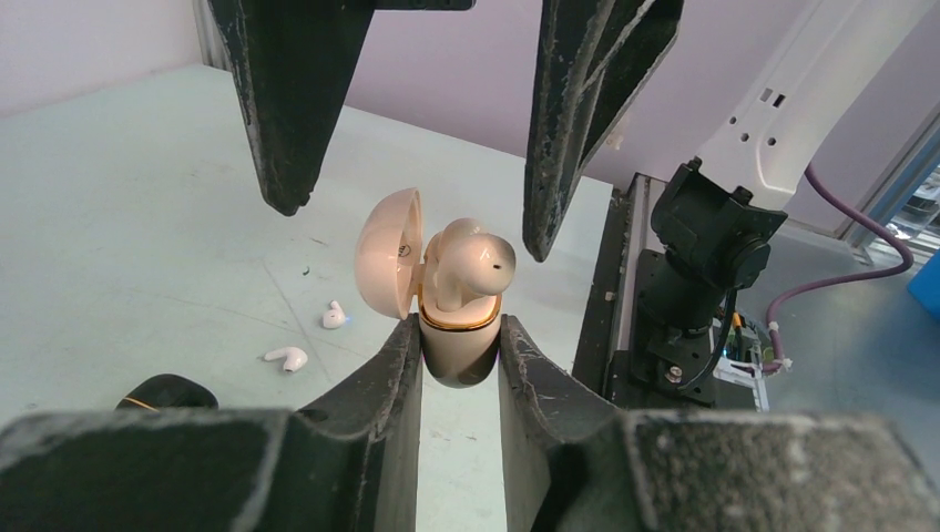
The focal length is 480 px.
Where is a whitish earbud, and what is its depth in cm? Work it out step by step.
Location: (478, 257)
Endpoints: (435, 283), (514, 252)
Size in pixels = √((514 − 435)² + (283 − 252)²) = 85 px
True size ≈ 2.1 cm
Distance = focal length × true size ÷ size in pixels = 480 × 2.1 ÷ 85 = 11.9 cm
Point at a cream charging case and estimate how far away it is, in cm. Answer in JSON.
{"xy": [392, 274], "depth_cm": 11.5}
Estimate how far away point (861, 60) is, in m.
0.285
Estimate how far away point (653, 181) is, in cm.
70.1
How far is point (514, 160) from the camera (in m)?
0.687
